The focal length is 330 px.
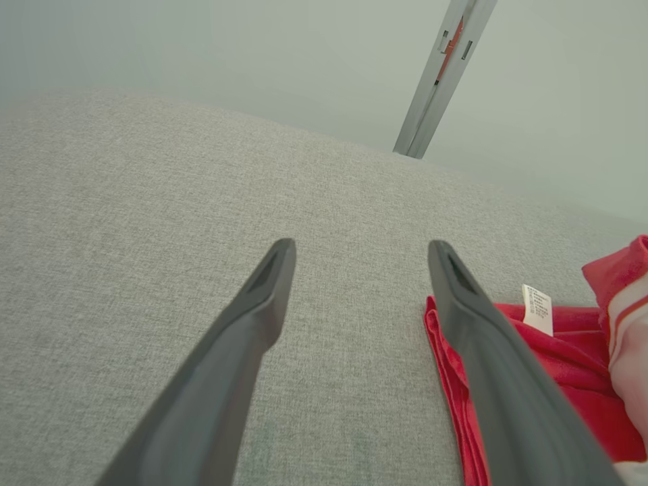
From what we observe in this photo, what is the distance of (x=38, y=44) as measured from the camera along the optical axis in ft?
2.138

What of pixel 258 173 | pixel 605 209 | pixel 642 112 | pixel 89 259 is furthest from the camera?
pixel 605 209

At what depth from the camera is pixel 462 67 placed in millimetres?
620

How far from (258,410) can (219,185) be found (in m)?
0.185

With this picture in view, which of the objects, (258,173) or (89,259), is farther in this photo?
(258,173)

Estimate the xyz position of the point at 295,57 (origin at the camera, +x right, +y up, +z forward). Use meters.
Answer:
(-0.056, 0.366, 0.633)

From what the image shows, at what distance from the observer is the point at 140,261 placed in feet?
0.710

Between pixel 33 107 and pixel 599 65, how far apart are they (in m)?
0.914

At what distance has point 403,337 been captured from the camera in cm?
21.5

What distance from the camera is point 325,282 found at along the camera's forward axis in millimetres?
234

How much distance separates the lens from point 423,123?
2.300ft

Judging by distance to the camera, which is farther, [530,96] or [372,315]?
[530,96]

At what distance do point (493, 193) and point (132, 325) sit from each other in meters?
0.414

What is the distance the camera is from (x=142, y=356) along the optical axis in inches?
6.99

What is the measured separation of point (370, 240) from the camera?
275mm

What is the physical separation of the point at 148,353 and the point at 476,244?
275 millimetres

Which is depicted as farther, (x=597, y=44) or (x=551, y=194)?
(x=551, y=194)

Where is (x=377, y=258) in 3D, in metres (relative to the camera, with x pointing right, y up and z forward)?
(0.043, -0.012, 0.261)

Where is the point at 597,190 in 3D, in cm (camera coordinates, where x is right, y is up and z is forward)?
(69.9, 13.5, 76.5)

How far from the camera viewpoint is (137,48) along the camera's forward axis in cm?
64.6

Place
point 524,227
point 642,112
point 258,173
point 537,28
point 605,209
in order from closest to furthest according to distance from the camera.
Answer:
point 258,173, point 524,227, point 537,28, point 642,112, point 605,209

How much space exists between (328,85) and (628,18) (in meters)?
0.589

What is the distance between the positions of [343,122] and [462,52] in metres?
0.273
